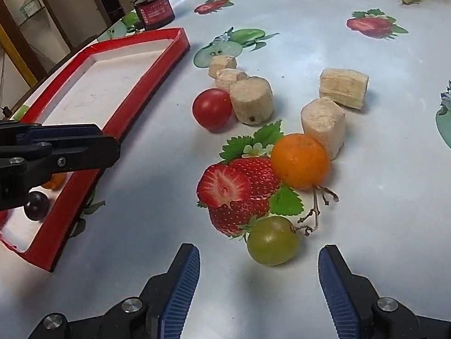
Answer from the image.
If the tomato seen at 212,105 were exchanged with the dark round fruit seen at 36,206, would the tomato seen at 212,105 have to travel leftward in the camera's view?
(a) yes (b) no
=> a
If the image were rotated 180 degrees, which side of the dark round fruit seen at 36,206 would the tomato seen at 212,105 be on, left or right?
(a) left (b) right
=> a
With y measured upward from the image's bottom edge, is the y of the small orange seen at 299,161 less than the y of the tomato seen at 212,105?
(a) yes (b) no
=> a
Suppose the small orange seen at 299,161 gets nudged to the right in the picture; would it end up more centred?
(a) no (b) yes
=> a
Which side edge of the image is the small orange seen at 299,161 not close to, right or left?
(a) right (b) left
=> b
